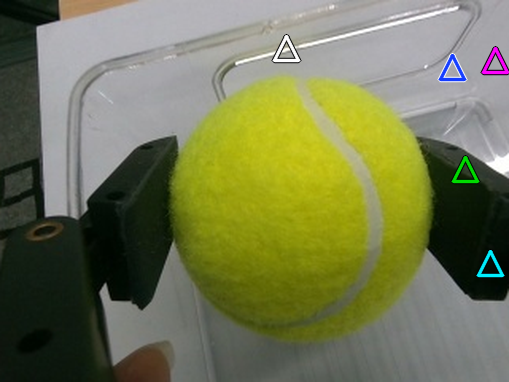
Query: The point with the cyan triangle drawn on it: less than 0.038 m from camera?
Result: No.
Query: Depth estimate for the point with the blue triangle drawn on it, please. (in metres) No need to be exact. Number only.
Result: 0.16
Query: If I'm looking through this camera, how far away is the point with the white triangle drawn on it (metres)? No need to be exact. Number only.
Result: 0.18
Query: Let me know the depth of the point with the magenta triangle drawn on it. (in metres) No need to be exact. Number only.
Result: 0.16
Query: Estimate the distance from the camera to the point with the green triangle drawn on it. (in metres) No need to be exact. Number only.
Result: 0.08
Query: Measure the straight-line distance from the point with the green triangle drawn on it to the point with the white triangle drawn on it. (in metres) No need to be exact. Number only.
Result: 0.12
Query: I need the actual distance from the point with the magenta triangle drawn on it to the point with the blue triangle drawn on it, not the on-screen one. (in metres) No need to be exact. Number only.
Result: 0.02
